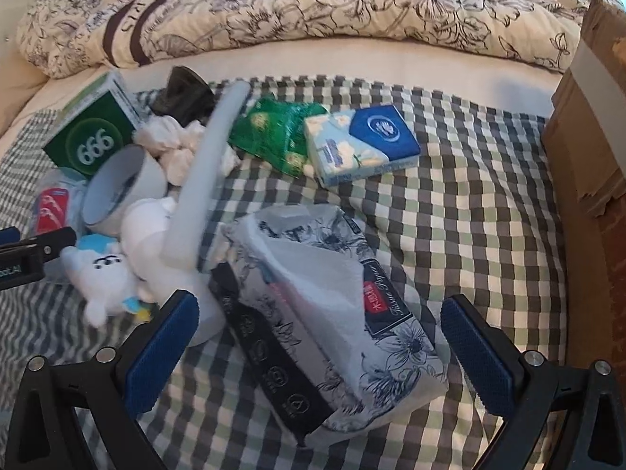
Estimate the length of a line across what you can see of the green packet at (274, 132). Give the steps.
Real size ≈ 4.8 cm
Endpoints: (264, 159), (286, 102)
Size in pixels = √((286 - 264)² + (159 - 102)²) = 61 px
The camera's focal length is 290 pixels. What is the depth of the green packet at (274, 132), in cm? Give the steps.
Depth = focal length · real size / size in pixels = 290 · 4.8 / 61 = 22.8 cm
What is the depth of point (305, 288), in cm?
10.4
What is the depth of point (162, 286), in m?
0.145
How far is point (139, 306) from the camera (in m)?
0.151
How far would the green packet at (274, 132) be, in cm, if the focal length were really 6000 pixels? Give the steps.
Depth = focal length · real size / size in pixels = 6000 · 4.8 / 61 = 472.1 cm
